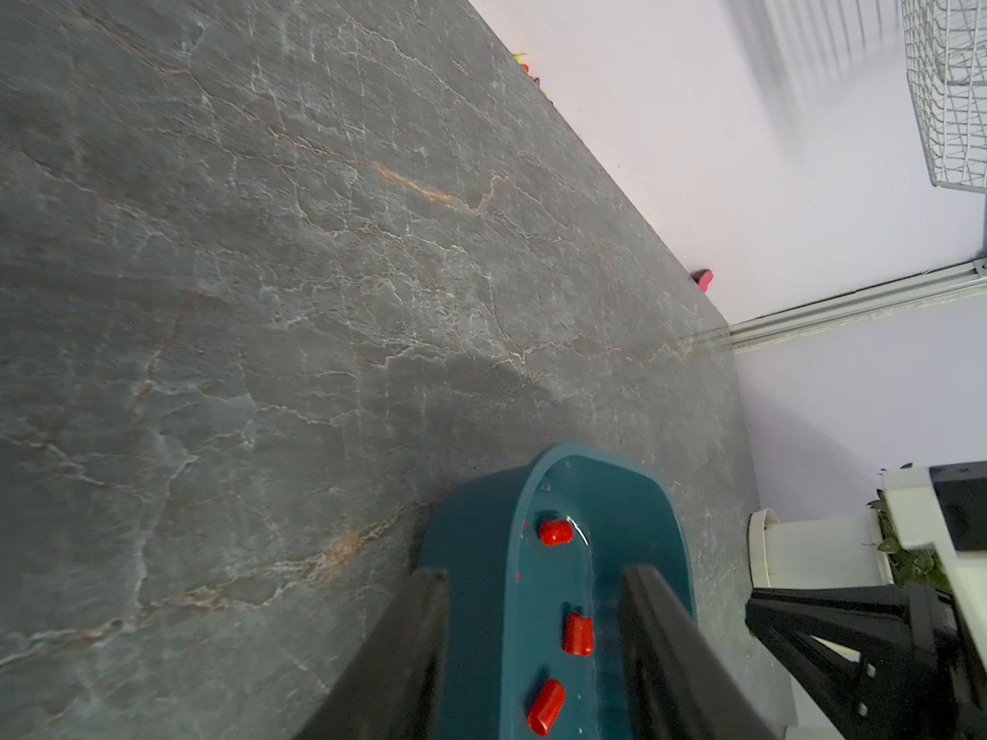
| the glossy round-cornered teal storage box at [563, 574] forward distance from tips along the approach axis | 11.9 cm |
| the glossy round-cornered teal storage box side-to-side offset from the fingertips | Right: 2.3 cm |
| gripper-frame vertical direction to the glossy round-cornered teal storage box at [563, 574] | Down |
